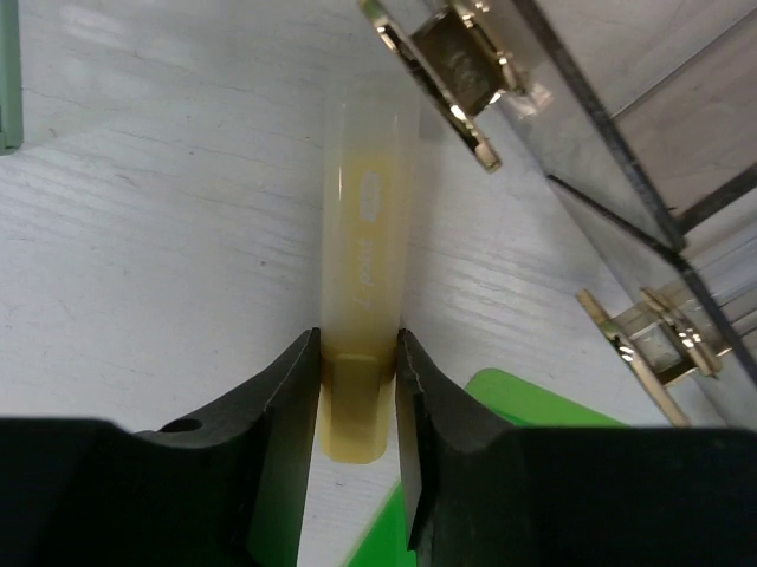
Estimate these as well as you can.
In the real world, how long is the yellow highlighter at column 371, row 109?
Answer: 4.5 inches
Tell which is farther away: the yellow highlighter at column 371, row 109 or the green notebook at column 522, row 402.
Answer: the green notebook
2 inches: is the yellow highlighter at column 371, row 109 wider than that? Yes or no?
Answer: no
